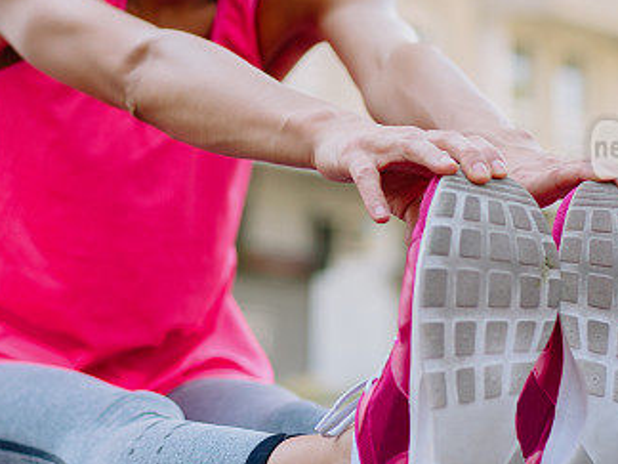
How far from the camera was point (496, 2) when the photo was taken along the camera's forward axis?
18.4 metres

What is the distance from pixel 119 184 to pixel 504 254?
99 centimetres

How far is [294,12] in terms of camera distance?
262 cm

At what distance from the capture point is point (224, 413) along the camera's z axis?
2.49 m

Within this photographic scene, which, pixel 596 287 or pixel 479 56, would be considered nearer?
pixel 596 287

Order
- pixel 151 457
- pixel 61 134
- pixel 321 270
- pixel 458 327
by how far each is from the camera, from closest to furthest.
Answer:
pixel 458 327, pixel 151 457, pixel 61 134, pixel 321 270

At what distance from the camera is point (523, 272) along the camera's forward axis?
165cm

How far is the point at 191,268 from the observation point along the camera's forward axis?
2.58 m

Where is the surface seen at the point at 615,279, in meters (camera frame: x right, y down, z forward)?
(0.34, 0.05, 1.72)

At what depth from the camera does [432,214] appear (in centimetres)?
160

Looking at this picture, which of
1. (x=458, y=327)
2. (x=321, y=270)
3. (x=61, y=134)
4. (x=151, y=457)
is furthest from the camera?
(x=321, y=270)

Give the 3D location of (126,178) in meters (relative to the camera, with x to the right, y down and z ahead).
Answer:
(-0.29, -0.09, 2.46)

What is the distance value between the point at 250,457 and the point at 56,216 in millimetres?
726

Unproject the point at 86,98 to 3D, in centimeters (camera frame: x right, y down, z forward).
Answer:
(-36, -21, 244)

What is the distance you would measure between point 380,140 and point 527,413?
397 mm

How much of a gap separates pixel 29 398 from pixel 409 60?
76 centimetres

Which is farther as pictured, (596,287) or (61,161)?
(61,161)

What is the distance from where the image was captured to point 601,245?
171 cm

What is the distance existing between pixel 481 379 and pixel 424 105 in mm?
723

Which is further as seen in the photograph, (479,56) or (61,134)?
(479,56)

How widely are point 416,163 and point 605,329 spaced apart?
0.94 feet

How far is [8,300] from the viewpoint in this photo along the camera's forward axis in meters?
2.48

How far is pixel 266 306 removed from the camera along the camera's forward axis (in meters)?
17.2
